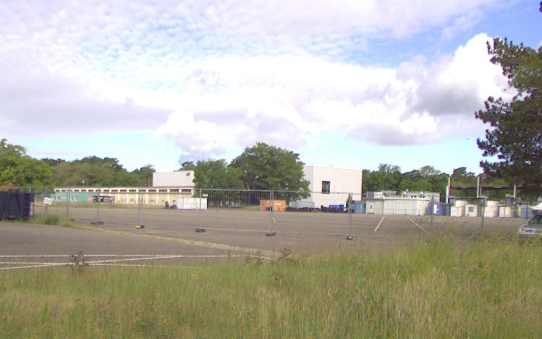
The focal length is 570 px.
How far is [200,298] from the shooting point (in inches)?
240

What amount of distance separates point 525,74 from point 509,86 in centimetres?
99

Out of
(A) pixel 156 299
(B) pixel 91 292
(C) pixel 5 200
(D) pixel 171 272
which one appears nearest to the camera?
(A) pixel 156 299

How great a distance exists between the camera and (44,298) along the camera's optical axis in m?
5.70

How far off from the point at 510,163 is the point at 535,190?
88.8 inches

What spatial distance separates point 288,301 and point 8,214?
2739cm

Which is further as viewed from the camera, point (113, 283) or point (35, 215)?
point (35, 215)

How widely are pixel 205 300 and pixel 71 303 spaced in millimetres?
1463

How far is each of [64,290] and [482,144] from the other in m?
30.0

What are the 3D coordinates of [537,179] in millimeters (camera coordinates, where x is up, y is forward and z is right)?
(-546, 30374, 13453)

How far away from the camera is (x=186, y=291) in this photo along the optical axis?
6.10 m

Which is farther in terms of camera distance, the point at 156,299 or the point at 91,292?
the point at 91,292

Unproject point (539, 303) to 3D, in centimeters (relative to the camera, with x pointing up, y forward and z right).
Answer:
(-131, 592, 270)

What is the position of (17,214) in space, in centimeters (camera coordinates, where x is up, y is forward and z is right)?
(-234, 3003, -1379)

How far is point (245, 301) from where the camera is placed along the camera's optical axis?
259 inches

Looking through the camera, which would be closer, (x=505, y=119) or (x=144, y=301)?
(x=144, y=301)

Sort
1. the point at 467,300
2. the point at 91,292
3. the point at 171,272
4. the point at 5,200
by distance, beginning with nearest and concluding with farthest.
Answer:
the point at 467,300 → the point at 91,292 → the point at 171,272 → the point at 5,200

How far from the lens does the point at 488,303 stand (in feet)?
19.8

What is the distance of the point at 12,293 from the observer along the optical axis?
561 cm

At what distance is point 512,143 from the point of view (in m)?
29.1

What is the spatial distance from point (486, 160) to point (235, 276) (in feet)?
83.1

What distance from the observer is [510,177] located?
95.2ft

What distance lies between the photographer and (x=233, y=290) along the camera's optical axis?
673 centimetres
